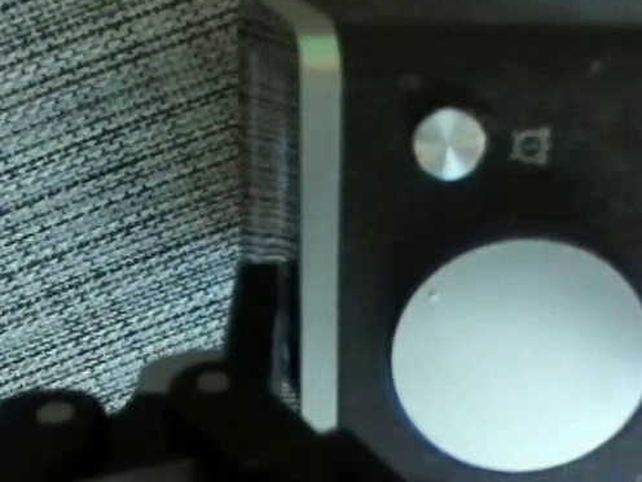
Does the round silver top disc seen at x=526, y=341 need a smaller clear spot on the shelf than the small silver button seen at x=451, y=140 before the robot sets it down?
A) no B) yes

A)

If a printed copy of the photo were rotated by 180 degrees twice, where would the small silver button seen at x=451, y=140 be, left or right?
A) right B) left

A)

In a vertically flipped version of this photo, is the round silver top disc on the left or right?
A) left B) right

B)

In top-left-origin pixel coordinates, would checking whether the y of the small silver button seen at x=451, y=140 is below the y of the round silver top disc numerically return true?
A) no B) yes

B)

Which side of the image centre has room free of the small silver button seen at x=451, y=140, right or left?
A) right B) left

B)

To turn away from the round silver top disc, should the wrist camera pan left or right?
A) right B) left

B)

